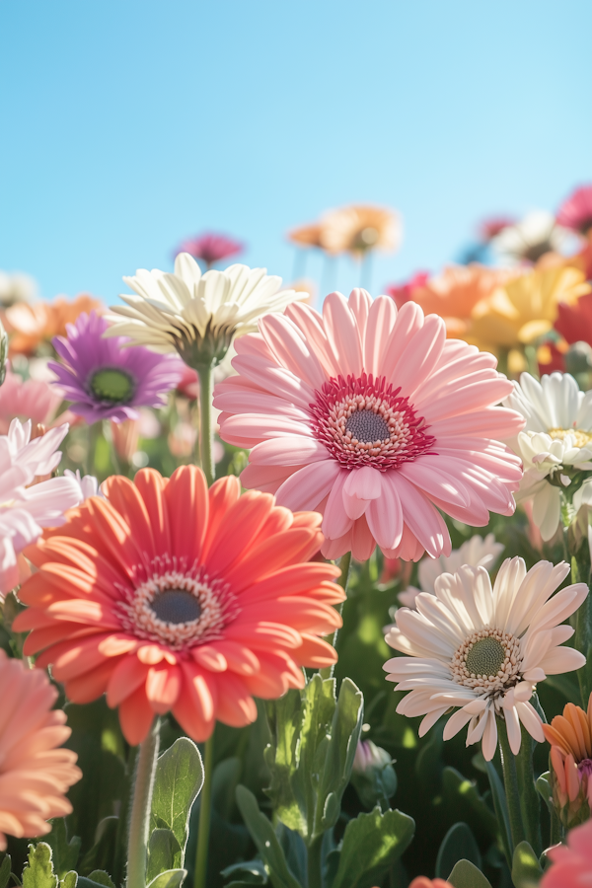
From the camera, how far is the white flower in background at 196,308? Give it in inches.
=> Close to 16.5 in.
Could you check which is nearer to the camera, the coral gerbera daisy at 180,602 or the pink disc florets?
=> Looks like the coral gerbera daisy.
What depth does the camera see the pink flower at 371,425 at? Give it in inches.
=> It's roughly 15.5 in from the lens.
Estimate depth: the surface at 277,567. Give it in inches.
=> 12.5 in from the camera.
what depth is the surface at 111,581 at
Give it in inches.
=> Maybe 12.6 in.
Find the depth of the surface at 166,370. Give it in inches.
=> It's 21.4 in away.
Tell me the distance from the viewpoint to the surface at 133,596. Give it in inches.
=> About 12.7 in.
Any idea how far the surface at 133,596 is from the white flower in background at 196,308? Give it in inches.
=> About 5.4 in, straight-line.
